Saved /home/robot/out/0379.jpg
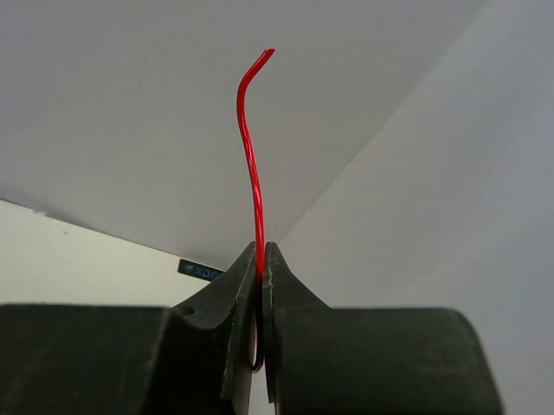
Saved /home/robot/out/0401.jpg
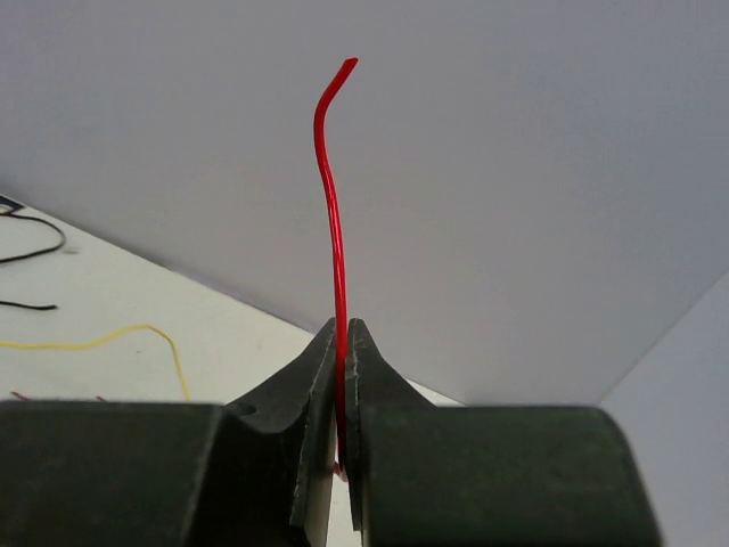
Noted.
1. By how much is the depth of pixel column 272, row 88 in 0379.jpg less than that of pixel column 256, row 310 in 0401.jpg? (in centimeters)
32.4
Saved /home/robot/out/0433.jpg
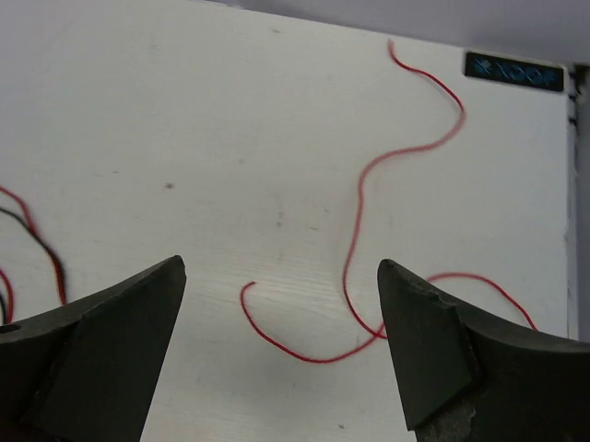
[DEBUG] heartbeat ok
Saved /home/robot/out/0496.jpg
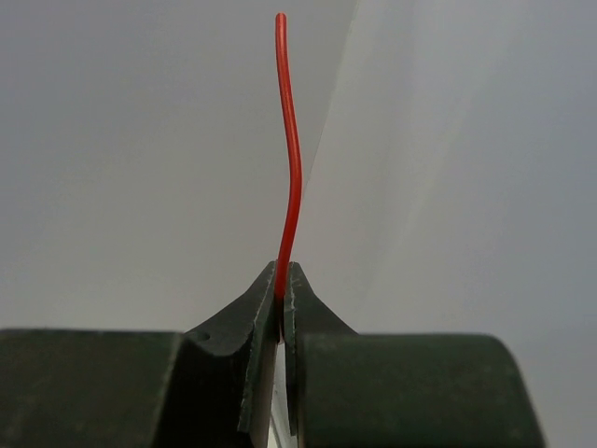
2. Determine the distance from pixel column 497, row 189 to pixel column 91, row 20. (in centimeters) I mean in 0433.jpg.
46.8
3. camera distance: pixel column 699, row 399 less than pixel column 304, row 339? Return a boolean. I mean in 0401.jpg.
True
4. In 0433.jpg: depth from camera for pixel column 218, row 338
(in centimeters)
31.9
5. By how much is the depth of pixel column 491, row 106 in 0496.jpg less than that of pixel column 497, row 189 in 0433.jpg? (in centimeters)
6.8
